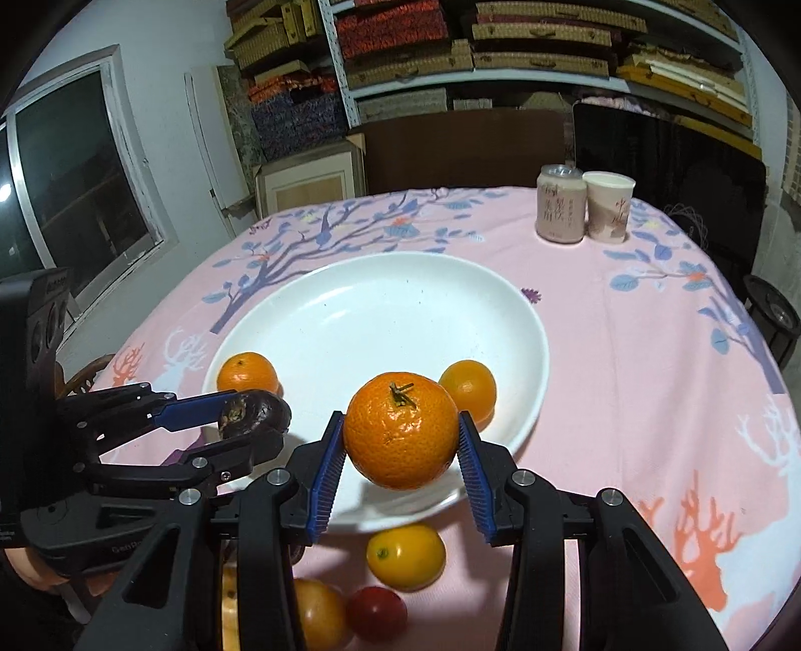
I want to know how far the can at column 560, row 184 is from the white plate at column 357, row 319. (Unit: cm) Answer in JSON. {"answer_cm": 27.7}
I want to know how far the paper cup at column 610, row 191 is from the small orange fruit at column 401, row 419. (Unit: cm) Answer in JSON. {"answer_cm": 36.3}
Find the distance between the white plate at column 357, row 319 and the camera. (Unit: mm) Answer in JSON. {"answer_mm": 282}
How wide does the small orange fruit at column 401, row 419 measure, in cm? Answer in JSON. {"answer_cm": 4.1}
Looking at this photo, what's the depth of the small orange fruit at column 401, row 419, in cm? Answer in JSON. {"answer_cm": 10.0}
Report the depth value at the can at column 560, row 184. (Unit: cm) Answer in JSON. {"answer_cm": 28.9}
